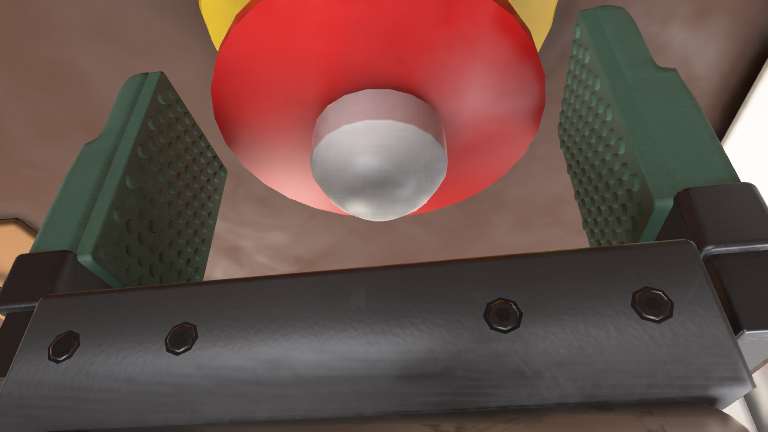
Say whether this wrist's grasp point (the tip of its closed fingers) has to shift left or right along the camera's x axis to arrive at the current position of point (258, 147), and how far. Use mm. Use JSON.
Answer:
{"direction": "left", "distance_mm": 32}

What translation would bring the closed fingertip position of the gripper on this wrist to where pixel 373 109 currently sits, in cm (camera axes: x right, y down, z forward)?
(0.0, 0.5, -1.6)

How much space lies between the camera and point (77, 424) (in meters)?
0.06

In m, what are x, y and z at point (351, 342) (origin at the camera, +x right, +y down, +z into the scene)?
(-0.004, 0.016, 0.064)

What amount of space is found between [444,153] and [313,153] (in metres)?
0.03

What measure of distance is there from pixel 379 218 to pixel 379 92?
0.03 m

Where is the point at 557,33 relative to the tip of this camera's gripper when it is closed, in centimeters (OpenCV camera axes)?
(6.4, -3.6, 5.0)

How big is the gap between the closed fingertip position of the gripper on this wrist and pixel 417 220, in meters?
0.15

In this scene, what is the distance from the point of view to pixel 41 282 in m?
0.09

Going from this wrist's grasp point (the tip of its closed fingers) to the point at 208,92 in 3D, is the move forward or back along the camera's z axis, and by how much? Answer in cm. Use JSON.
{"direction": "forward", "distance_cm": 7.0}

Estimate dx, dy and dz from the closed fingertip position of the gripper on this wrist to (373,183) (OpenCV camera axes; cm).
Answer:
(0.0, 2.2, -1.6)

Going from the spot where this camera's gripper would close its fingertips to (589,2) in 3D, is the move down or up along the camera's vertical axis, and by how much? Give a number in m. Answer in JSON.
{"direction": "up", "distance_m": 0.043}

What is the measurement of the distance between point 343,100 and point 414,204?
3.0 cm

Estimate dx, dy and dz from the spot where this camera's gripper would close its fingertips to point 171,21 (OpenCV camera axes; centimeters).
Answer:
(-7.1, -3.8, 4.5)

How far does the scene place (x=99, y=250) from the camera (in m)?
0.09

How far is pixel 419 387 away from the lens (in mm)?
60

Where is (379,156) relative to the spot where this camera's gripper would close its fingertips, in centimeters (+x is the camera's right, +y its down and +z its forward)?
(0.2, 1.6, -1.8)

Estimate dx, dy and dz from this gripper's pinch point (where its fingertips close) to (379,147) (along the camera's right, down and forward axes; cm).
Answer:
(0.2, 1.4, -1.8)

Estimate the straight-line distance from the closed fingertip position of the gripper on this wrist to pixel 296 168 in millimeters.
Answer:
31

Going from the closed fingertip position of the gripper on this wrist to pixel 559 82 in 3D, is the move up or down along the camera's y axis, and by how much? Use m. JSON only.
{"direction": "up", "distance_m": 0.023}
